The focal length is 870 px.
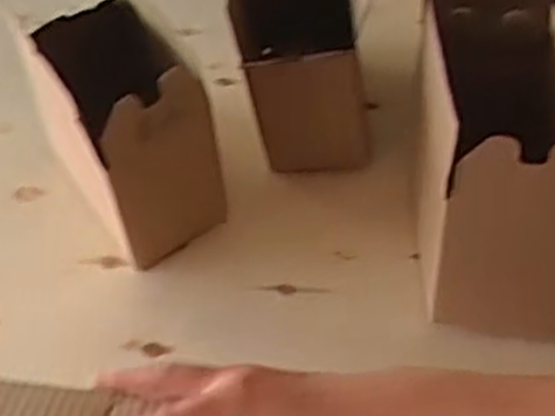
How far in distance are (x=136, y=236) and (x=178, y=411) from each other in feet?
1.073

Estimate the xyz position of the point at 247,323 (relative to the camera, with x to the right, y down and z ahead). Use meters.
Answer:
(-0.026, 0.098, 0.734)

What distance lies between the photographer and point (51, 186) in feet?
2.837

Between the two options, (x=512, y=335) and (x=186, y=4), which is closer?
(x=512, y=335)

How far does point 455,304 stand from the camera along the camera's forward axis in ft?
2.218

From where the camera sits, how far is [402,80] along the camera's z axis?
0.926m

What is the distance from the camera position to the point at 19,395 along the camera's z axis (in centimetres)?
47.8

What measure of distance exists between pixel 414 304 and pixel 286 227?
0.138m

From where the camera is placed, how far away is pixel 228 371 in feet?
1.514

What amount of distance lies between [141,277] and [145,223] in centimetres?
5.5

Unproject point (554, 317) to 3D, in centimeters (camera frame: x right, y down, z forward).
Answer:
(21.5, 8.5, 67.6)

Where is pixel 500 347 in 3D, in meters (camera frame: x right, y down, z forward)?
(0.176, 0.110, 0.684)

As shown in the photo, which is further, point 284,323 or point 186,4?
point 186,4

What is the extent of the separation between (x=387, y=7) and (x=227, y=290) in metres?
0.403

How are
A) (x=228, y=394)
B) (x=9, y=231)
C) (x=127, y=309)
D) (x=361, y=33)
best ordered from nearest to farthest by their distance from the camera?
(x=228, y=394) < (x=127, y=309) < (x=9, y=231) < (x=361, y=33)

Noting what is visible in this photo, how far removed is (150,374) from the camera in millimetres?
478

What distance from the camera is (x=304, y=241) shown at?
2.570 ft

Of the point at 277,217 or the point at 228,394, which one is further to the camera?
the point at 277,217

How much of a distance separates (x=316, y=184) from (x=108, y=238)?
202 millimetres

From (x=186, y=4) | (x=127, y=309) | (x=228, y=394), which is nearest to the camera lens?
(x=228, y=394)

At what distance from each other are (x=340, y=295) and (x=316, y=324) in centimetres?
3.6

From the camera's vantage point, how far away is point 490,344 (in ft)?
2.246

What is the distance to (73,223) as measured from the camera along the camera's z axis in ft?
2.705
